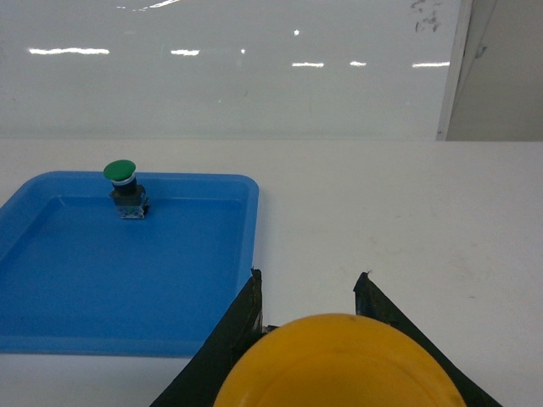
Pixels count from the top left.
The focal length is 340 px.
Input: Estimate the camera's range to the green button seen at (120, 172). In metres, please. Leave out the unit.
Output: 0.409
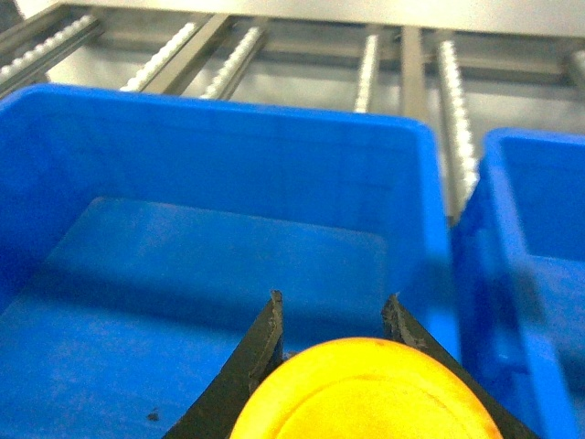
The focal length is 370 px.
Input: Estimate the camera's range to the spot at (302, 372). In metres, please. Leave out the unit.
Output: 0.063
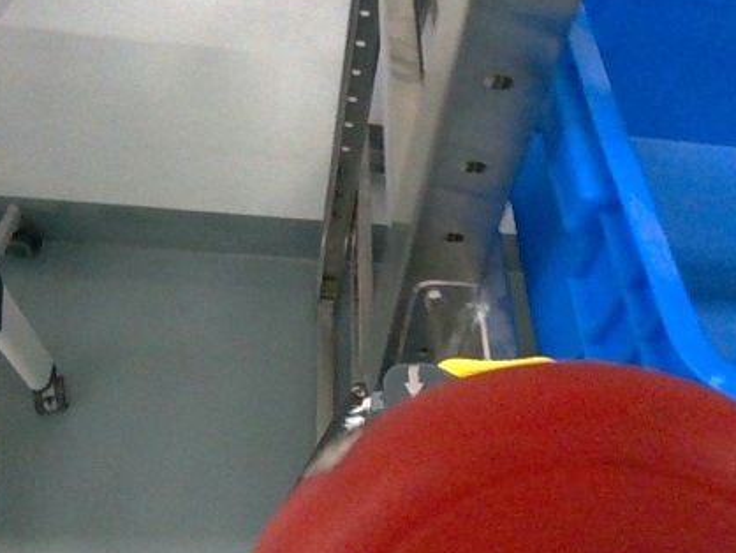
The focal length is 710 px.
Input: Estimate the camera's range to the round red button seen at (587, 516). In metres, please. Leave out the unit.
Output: 0.068
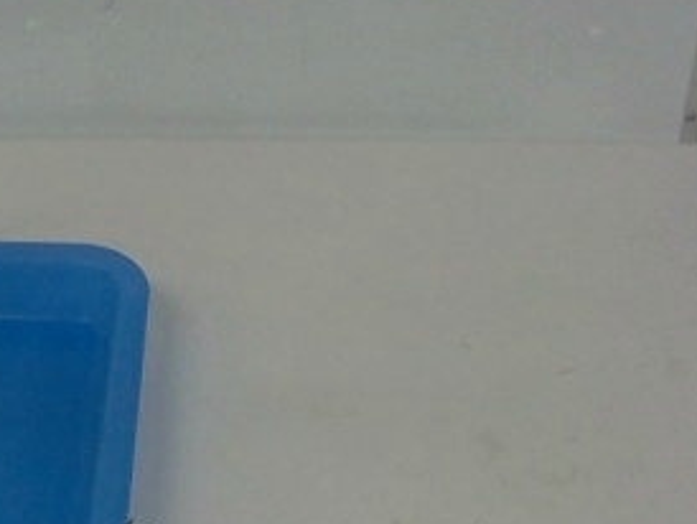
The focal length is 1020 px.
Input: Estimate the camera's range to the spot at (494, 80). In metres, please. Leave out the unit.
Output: 0.660
